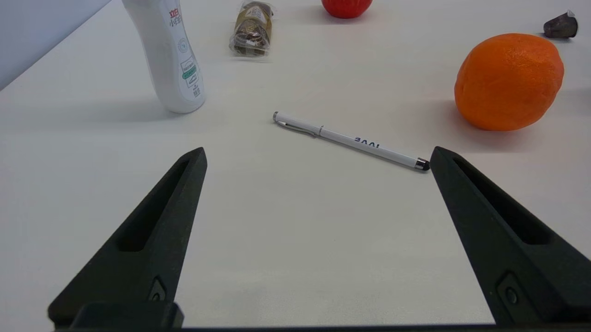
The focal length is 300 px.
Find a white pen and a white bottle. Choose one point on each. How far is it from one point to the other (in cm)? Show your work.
White pen: at (286, 121), depth: about 26.3 cm
White bottle: at (157, 17), depth: about 21.7 cm
Gap across the image: about 11.6 cm
Depth gap = 26.3 - 21.7 = 4.6 cm
Total distance = sqrt(gap across the image^2 + depth gap^2) = sqrt(11.6^2 + 4.6^2) = 12.5 cm
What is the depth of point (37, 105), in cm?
29.4
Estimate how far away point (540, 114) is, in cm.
22.4
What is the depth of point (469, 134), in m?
0.256
